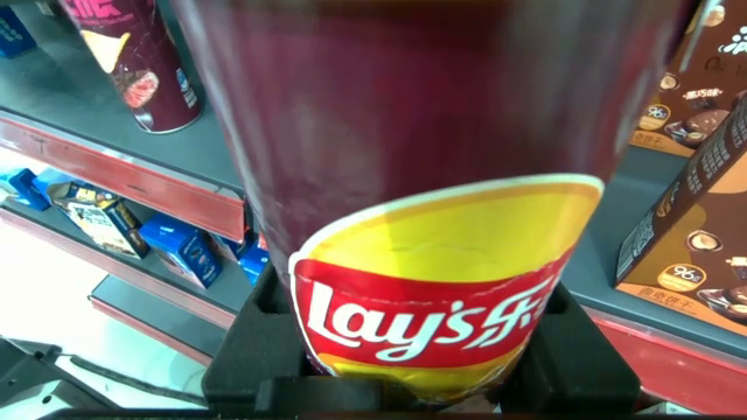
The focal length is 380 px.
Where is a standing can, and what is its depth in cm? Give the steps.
Pixel: (133, 58)
Endpoints: (107, 73), (168, 32)
Apparent size = √((168 − 107)² + (73 − 32)²) = 73 px
Actual size ≈ 6.1 cm
Depth = focal length × actual size ÷ apparent size = 380 × 6.1 ÷ 73 = 31.8 cm
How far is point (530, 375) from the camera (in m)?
0.077
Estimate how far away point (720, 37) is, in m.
0.239
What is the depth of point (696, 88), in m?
0.265
